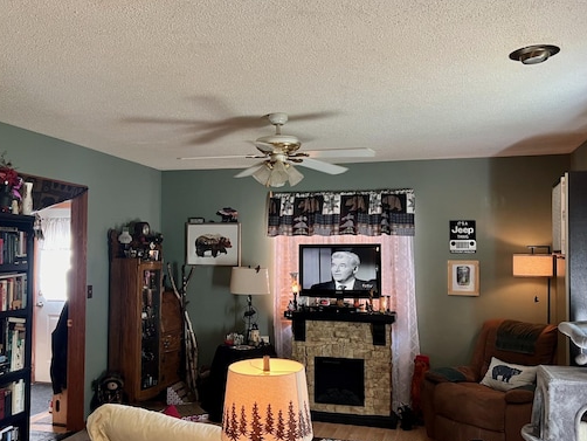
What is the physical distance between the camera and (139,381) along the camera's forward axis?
5268 mm

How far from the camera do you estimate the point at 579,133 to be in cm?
451

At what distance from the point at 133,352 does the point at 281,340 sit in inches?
61.5

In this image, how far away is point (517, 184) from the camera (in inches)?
215

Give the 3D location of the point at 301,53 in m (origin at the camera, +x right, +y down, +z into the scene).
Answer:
(0.04, -0.81, 2.67)

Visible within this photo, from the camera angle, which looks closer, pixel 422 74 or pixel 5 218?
pixel 422 74

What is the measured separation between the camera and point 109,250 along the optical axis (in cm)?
540

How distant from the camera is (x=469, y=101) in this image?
11.6 feet

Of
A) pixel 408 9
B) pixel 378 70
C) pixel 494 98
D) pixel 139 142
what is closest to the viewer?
pixel 408 9

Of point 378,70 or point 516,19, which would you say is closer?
point 516,19

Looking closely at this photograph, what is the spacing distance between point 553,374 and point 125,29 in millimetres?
2809

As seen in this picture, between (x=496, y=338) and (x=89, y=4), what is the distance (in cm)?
438

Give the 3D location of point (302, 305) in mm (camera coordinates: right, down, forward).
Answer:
(91, 900, 5686)

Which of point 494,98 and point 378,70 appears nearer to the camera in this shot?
point 378,70

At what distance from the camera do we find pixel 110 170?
544cm

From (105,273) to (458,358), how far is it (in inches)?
144

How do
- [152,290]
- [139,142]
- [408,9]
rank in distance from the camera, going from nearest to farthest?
[408,9] → [139,142] → [152,290]

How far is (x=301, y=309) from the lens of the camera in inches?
220

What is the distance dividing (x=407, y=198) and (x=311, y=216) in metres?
1.02

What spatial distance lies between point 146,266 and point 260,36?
3.51m

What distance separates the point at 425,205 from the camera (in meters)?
5.65

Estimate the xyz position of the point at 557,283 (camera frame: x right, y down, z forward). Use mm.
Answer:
(2401, 579, 5032)

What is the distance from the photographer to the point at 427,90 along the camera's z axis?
10.8 ft
